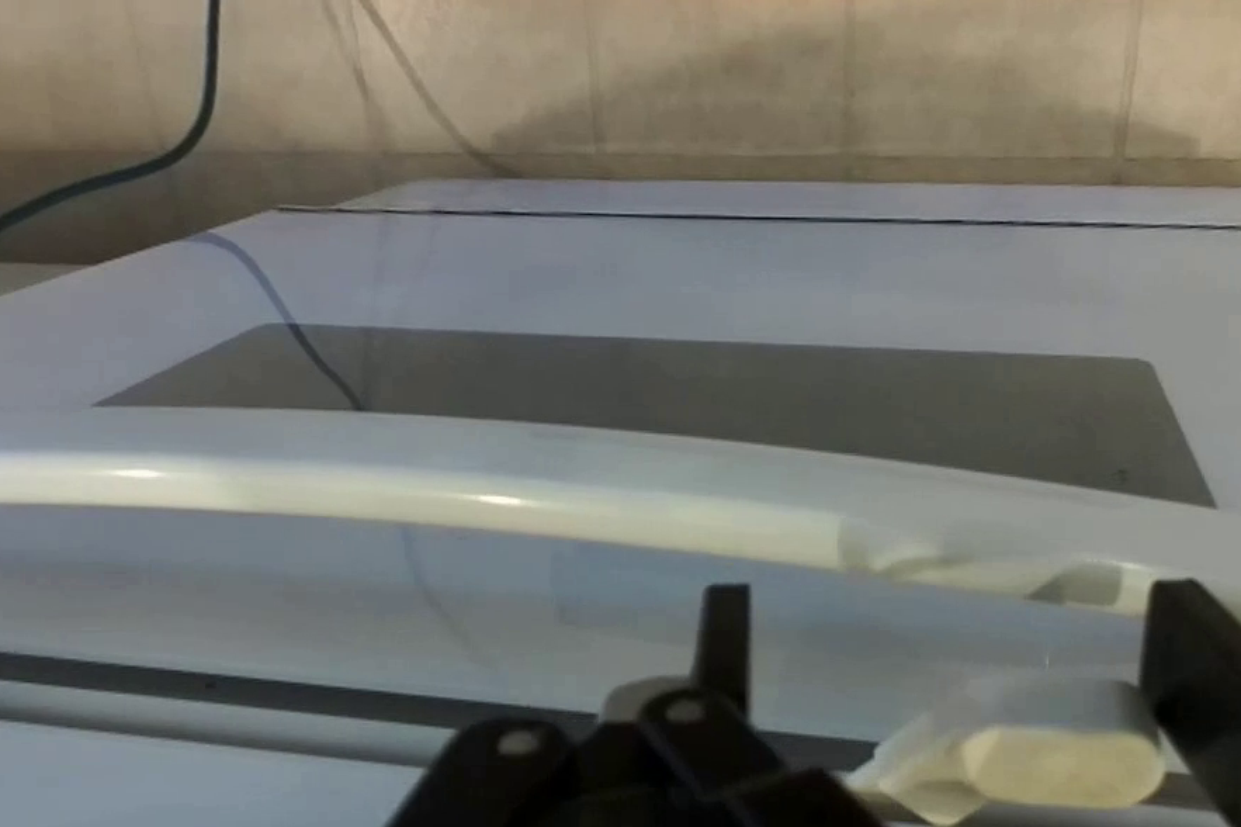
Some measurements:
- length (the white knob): 4.8 centimeters
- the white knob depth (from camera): 16.1 centimeters
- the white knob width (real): 1.9 centimeters
